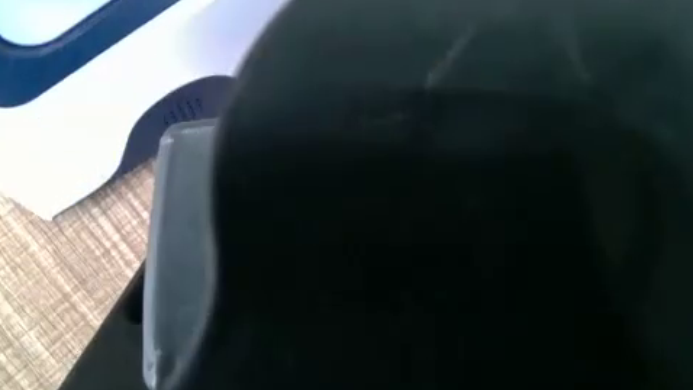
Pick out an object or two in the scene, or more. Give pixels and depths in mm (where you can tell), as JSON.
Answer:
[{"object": "small dark container", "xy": [479, 218]}, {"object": "scanner", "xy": [103, 60], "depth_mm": 112}]

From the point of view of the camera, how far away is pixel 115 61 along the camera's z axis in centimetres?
11.3

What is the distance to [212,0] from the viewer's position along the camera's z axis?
117mm

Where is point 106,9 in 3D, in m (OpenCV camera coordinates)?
(-0.061, -0.048, 0.117)

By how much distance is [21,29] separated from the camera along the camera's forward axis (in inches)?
4.48

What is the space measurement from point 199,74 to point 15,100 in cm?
4.7

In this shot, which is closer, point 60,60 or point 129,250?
point 60,60

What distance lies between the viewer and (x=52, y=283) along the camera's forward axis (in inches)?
6.00

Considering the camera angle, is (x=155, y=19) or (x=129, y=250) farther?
(x=129, y=250)

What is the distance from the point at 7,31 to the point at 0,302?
0.294ft

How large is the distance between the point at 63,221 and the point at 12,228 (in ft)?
0.056

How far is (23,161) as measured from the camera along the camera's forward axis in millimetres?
124

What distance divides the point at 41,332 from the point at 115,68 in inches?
3.71

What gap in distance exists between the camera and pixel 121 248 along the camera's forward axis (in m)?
0.159

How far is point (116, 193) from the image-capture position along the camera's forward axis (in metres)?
0.164

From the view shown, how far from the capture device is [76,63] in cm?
11.2

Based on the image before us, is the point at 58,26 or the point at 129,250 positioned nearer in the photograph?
the point at 58,26

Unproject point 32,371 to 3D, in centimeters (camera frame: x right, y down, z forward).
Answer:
(-10.1, 5.7, 14.5)
